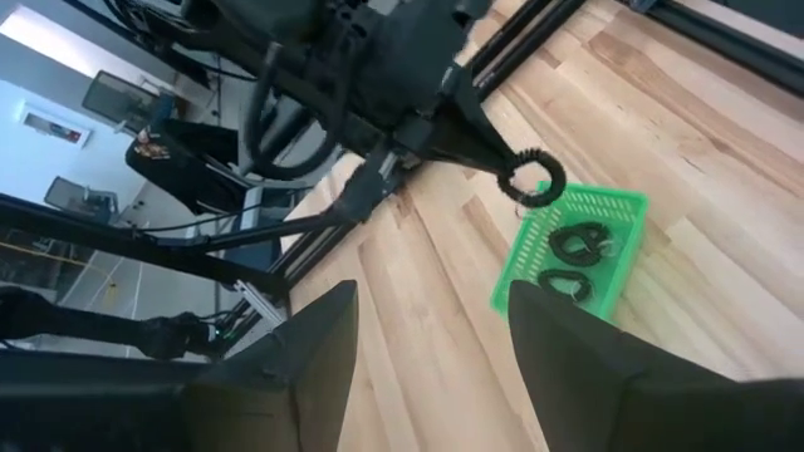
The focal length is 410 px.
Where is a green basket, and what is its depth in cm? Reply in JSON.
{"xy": [616, 207], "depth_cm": 40.6}
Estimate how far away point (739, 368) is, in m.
0.329
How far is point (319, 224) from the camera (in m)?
0.717
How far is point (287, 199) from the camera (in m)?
1.785
